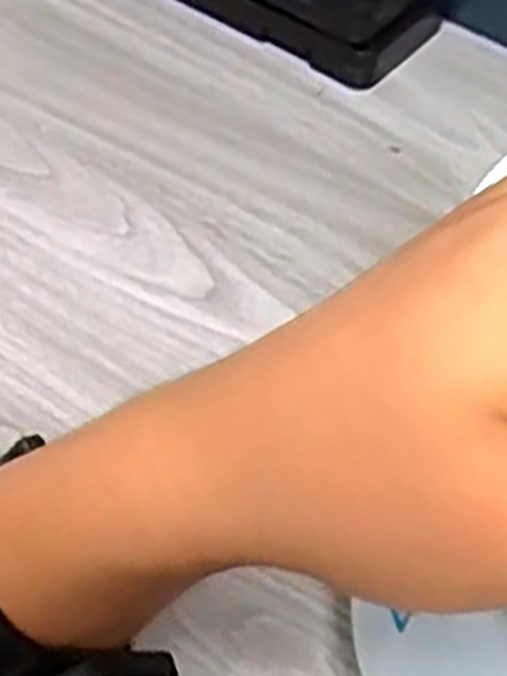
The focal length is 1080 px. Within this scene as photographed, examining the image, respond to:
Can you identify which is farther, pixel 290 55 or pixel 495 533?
pixel 290 55

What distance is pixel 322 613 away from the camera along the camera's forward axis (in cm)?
39.7

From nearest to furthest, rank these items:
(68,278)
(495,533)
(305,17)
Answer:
(495,533) < (68,278) < (305,17)

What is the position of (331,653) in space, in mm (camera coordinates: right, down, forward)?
(29, 115, 387)

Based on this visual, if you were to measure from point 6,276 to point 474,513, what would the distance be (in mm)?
360

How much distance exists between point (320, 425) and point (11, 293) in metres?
0.330

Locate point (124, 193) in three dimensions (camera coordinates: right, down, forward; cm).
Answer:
(-6.3, -7.0, 53.2)

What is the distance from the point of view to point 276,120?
22.93 inches

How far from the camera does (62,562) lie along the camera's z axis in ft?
0.683

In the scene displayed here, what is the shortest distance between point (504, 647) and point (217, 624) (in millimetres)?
155

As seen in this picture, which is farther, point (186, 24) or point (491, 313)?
point (186, 24)

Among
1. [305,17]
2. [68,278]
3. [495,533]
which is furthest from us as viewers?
[305,17]

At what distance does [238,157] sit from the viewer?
56.4 cm

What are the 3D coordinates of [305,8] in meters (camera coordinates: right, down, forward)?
(0.027, -0.174, 0.595)

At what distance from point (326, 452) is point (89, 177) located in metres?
0.380

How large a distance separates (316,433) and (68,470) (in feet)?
0.190

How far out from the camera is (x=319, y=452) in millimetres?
181

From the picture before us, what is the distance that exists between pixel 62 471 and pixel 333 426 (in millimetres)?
63

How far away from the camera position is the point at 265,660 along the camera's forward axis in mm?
381

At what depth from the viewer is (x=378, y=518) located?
174mm

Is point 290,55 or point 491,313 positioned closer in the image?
point 491,313

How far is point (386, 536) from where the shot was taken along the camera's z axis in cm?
17.4

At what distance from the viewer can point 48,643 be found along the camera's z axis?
8.88 inches
